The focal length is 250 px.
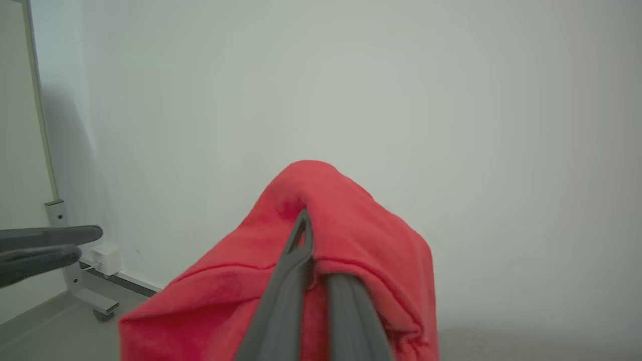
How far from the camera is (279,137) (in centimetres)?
55.6

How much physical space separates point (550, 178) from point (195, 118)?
29.73 inches

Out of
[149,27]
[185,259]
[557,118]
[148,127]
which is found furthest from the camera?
[185,259]

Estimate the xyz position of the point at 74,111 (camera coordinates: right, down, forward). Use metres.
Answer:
(-0.779, -0.276, 0.753)

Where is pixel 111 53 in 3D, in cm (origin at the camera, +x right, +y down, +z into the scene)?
(-56.4, -39.2, 64.4)

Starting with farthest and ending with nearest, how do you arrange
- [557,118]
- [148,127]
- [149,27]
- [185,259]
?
[185,259], [148,127], [149,27], [557,118]

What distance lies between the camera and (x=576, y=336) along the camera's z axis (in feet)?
1.527

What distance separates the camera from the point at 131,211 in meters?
0.790

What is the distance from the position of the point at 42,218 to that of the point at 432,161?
103.0 centimetres

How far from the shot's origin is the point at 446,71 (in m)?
0.422

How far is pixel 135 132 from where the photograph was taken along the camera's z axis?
69.3 centimetres

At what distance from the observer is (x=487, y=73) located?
1.325 ft

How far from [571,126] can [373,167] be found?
1.080ft

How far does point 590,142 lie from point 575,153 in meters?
0.026

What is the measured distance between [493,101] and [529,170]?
13.6cm

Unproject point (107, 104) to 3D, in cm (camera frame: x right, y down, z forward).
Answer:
(-61.7, -27.5, 69.8)

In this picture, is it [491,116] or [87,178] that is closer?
[491,116]

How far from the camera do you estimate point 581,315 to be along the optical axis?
45.3cm

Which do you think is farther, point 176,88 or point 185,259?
point 185,259

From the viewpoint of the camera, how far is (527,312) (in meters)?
0.486

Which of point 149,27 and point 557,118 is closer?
point 557,118

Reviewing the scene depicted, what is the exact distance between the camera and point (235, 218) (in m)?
0.659

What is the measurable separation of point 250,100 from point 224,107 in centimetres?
7.1
